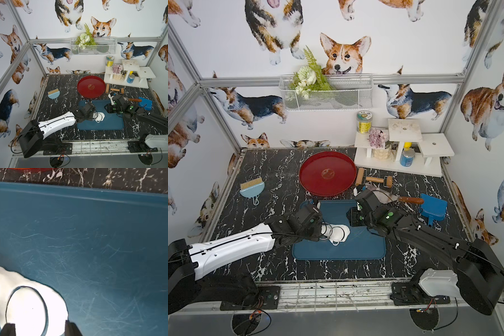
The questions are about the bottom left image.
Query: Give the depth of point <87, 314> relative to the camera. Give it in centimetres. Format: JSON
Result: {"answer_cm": 20}
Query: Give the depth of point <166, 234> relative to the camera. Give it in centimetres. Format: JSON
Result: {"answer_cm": 19}
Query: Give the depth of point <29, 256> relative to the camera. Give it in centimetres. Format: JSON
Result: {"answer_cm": 22}
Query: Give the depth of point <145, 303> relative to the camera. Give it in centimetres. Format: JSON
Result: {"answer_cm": 19}
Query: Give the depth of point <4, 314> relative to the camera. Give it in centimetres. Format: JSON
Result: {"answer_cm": 21}
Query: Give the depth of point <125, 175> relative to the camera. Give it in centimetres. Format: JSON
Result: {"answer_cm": 21}
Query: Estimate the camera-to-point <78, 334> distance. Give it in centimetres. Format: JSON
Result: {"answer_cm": 9}
